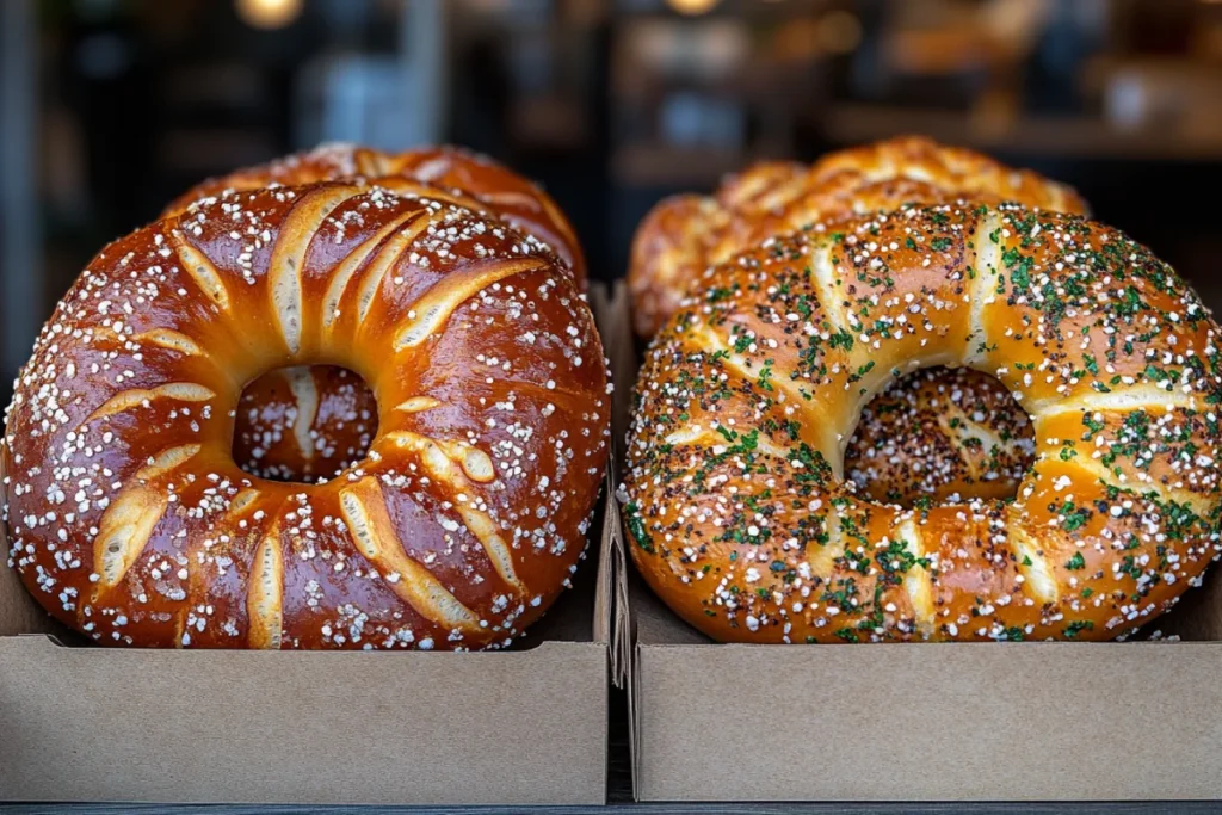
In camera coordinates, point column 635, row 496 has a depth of 0.451 metres.
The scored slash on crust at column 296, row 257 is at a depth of 0.453 metres.
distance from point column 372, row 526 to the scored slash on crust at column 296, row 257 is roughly 0.075 metres
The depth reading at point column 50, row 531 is 0.433 metres.
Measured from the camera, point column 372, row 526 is 0.425 metres away.
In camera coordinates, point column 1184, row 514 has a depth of 0.427 metres.
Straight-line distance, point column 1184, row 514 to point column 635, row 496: 0.132 metres.
